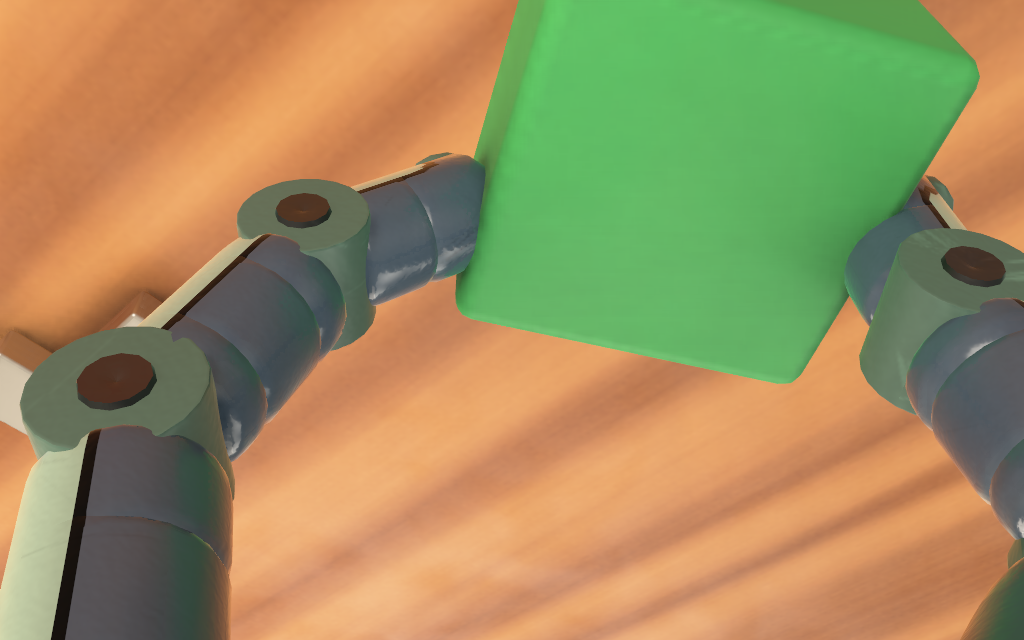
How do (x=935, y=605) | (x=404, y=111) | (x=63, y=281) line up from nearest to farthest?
(x=404, y=111) → (x=63, y=281) → (x=935, y=605)

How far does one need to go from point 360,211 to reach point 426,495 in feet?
0.64

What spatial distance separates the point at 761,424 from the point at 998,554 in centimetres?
9.6

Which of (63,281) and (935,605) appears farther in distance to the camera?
(935,605)

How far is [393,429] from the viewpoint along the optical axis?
248 mm

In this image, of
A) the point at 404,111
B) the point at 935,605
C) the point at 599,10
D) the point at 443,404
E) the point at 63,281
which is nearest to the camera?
the point at 599,10

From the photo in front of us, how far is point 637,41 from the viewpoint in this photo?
2.87 inches

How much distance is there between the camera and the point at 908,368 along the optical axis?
0.254 ft

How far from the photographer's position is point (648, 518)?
0.27 metres

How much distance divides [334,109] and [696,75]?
128 millimetres

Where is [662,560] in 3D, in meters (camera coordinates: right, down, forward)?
(0.044, 0.071, 0.285)

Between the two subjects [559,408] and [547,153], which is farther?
[559,408]

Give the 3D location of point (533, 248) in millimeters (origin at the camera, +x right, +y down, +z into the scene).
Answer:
(2, -6, 84)

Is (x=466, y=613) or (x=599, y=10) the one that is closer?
(x=599, y=10)

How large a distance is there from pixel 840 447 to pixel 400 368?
11.7cm

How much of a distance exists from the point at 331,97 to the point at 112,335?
0.13 metres

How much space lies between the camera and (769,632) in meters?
0.31

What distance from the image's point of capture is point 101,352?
0.06 metres

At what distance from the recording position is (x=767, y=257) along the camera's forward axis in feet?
0.28

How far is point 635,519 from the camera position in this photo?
0.895ft

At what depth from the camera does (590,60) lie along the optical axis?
74 mm

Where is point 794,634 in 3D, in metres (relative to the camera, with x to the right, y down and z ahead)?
(0.090, 0.101, 0.311)
